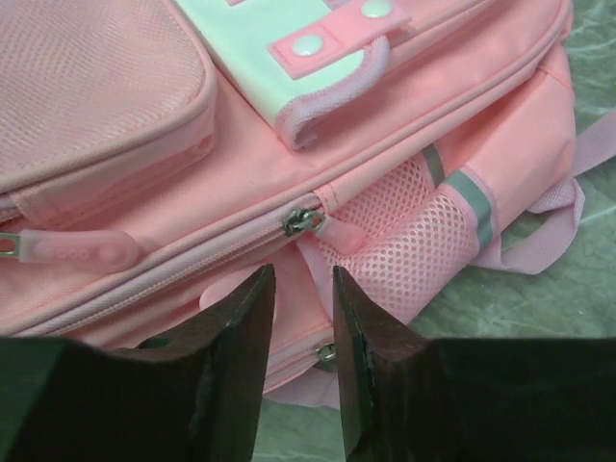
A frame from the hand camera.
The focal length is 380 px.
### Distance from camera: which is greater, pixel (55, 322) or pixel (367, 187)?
pixel (367, 187)

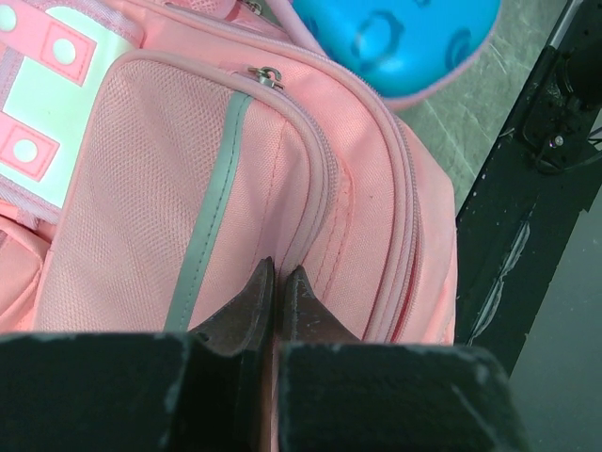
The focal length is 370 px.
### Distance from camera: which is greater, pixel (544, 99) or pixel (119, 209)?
pixel (544, 99)

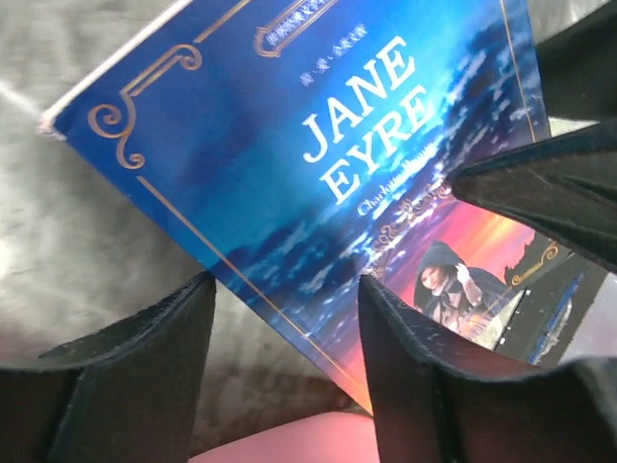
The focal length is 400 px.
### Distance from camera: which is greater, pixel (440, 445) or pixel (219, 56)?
pixel (219, 56)

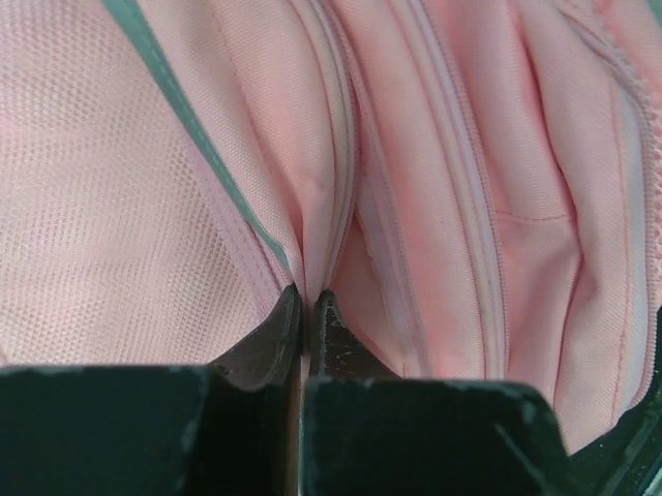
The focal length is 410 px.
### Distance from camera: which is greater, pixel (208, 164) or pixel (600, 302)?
pixel (600, 302)

